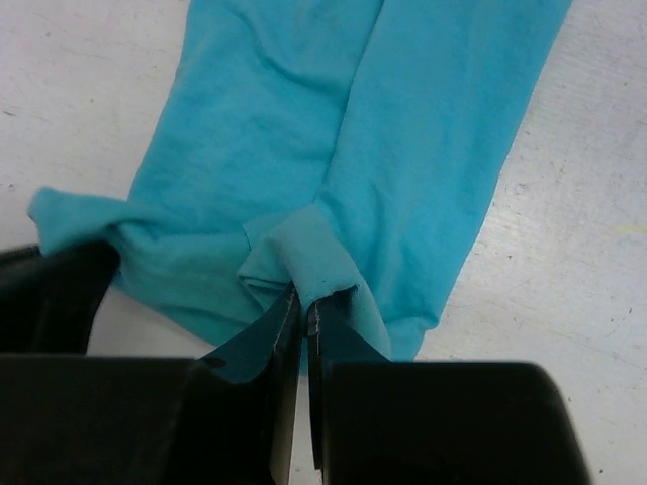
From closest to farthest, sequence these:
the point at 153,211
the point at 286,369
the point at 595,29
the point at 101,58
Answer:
the point at 286,369, the point at 153,211, the point at 595,29, the point at 101,58

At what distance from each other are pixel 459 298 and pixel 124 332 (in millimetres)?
197

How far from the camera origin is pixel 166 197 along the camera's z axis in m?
0.221

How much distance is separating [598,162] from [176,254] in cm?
22.2

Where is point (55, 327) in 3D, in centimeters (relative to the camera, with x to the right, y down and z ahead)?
(-9.4, 2.8, 13.7)

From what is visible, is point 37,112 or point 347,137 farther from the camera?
point 37,112

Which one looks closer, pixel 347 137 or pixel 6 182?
pixel 347 137

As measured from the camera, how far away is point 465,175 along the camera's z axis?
0.209m

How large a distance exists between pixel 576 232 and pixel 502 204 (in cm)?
4.3

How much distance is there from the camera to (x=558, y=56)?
21.0 centimetres

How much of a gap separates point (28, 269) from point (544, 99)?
0.247 m

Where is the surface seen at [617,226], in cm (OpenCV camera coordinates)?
(15.9, -1.2, 21.1)

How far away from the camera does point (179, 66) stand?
0.732 ft

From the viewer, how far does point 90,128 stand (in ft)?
0.763

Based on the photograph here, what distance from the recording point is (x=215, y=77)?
216 mm

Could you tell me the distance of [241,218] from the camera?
0.719 ft

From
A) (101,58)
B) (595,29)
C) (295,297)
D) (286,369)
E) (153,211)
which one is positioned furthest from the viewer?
(101,58)

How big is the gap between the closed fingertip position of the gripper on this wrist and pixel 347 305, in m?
0.021

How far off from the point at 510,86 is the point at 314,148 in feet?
0.352

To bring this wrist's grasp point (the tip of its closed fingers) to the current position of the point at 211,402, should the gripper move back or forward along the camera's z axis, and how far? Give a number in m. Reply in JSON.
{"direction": "back", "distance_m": 0.115}

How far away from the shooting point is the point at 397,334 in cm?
21.3

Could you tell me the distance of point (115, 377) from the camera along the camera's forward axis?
0.033 m

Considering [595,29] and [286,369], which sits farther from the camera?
[595,29]

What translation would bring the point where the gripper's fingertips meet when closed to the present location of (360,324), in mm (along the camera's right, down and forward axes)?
(19, 10, -12)

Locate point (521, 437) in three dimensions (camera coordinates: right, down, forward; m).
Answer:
(0.016, 0.015, 0.031)

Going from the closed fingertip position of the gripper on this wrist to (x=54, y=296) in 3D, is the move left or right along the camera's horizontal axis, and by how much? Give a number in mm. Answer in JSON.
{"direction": "left", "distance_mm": 87}

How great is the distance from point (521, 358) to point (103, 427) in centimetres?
23.2
